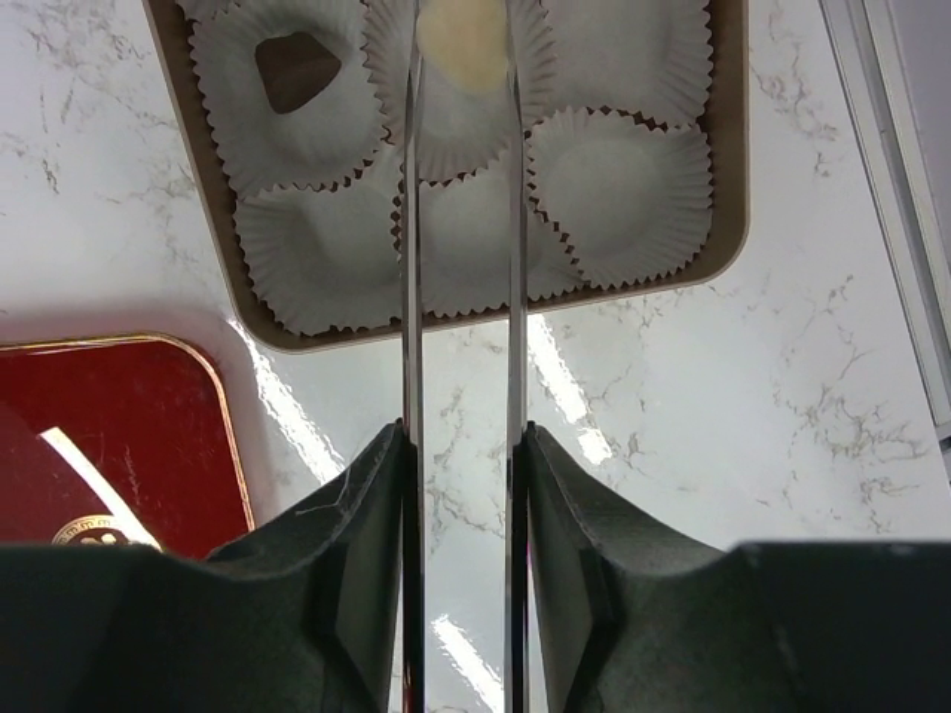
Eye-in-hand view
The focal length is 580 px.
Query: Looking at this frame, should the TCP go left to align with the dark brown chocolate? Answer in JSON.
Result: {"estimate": true}
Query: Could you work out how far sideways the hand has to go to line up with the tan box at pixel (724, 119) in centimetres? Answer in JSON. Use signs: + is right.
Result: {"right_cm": 9.3}
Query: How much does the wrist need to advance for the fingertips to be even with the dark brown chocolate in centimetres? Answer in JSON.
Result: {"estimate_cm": 13.3}
